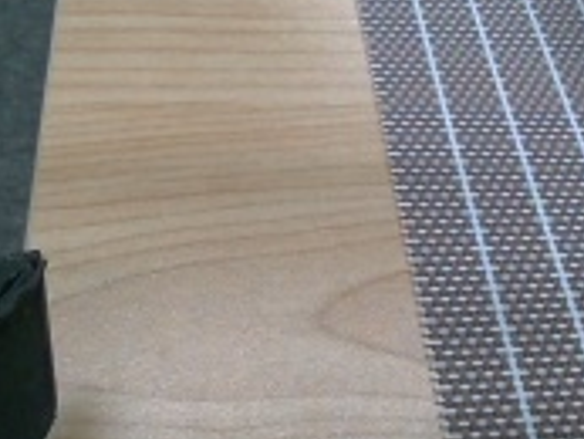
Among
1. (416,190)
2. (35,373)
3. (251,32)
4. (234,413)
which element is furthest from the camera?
(251,32)

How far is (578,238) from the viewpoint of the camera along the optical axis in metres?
0.13

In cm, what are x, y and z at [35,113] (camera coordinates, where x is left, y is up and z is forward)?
(35.4, 14.6, 102.0)

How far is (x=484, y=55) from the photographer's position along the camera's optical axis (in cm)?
15.4

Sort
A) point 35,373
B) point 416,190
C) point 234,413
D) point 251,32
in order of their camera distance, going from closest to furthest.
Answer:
point 35,373, point 234,413, point 416,190, point 251,32

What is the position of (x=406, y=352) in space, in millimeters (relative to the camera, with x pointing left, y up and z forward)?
(-18, -21, 115)

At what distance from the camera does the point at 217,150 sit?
136mm

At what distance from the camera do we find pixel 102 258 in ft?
0.40

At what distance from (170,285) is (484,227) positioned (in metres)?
0.06

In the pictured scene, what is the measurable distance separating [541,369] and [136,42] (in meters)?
0.10

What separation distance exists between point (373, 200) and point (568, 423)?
0.05m

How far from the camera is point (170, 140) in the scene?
13.6cm

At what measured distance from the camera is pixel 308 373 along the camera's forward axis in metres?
0.11

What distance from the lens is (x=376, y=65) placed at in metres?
0.15

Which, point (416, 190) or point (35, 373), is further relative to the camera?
point (416, 190)

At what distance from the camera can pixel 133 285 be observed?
11.9cm

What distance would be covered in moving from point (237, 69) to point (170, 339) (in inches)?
2.36

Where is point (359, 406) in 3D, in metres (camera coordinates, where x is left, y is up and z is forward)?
(-0.010, -0.028, 0.109)

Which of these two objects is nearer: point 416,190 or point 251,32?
point 416,190

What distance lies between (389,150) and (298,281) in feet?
0.11

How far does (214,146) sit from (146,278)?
0.098 feet

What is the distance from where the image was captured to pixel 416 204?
13.1cm
